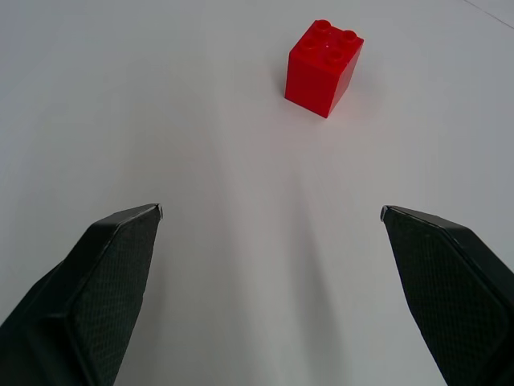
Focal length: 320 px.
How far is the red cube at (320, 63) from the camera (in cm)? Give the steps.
Real span ≈ 4.6 cm
Endpoints: (300, 105), (338, 29)
Span in pixels = sqrt((338 - 300)^2 + (105 - 29)^2) = 85 px
Depth = focal length * real span / span in pixels = 320 * 4.6 / 85 = 17.3 cm
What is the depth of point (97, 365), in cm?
6.1
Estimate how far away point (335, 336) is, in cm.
13.7
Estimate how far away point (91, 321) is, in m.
0.059
